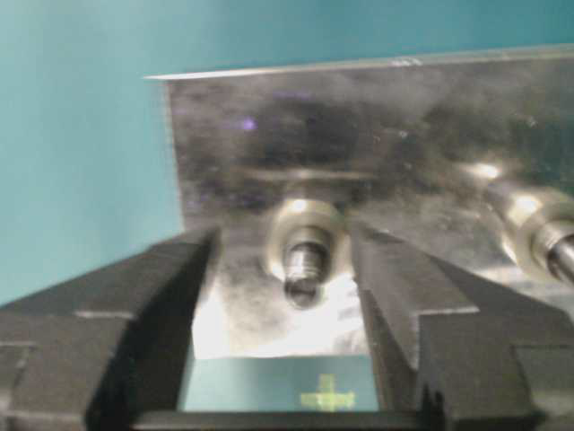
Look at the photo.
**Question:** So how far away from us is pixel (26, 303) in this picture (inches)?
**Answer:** 3.6in

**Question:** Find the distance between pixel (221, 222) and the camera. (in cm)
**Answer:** 19.5cm

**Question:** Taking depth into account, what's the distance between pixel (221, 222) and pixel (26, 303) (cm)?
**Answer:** 10.6cm

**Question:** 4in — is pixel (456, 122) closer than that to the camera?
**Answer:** no

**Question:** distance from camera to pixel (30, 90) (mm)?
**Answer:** 208mm

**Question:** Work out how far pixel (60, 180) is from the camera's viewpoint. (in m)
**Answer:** 0.219m

